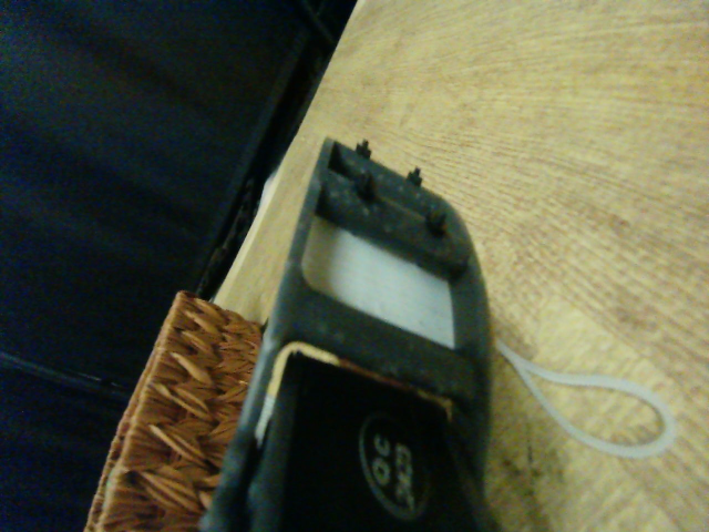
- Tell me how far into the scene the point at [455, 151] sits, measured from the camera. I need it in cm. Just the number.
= 17.1
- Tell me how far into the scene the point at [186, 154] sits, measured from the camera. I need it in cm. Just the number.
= 70.3
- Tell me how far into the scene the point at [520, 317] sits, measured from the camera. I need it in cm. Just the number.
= 10.5
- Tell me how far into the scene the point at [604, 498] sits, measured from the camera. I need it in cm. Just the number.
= 7.0
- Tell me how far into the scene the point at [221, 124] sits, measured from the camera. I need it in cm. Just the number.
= 70.8
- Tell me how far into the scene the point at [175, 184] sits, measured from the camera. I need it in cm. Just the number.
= 71.3
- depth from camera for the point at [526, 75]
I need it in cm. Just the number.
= 14.9
